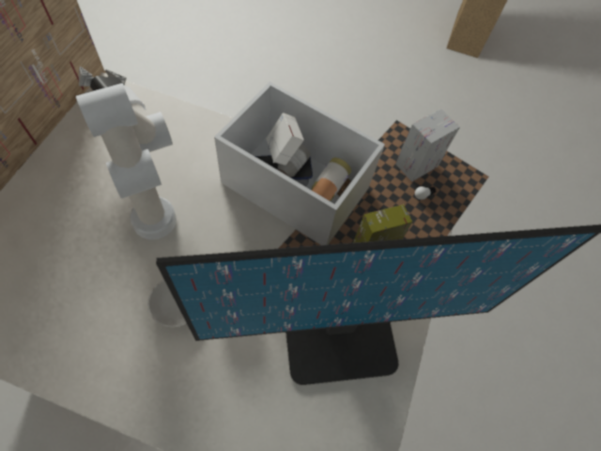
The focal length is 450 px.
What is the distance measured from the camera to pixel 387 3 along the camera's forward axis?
8.481 feet

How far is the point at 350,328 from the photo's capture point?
90.0cm

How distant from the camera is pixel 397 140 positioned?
1.197 meters

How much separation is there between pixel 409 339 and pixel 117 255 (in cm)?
64.9

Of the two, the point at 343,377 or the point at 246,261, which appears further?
the point at 343,377

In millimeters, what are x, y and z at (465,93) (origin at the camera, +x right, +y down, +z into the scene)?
(829, -664, 2287)

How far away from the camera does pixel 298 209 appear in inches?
38.30

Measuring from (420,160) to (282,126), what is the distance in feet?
1.094

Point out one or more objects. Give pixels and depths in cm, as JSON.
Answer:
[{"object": "cylinder", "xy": [325, 188], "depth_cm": 96.0}, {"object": "bottle", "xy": [295, 162], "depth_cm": 103.5}, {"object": "monitor", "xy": [358, 291], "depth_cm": 67.9}, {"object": "box", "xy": [426, 144], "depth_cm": 101.8}]

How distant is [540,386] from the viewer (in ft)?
5.306

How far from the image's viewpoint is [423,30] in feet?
8.184

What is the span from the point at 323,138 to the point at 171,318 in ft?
1.709

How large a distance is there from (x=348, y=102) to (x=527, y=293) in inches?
45.63

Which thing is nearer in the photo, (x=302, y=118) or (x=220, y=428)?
(x=220, y=428)

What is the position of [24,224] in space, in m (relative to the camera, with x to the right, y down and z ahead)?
(-0.610, -0.003, 1.007)

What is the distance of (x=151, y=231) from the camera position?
3.222 feet

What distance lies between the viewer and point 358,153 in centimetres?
102.9

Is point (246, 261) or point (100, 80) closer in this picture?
point (246, 261)
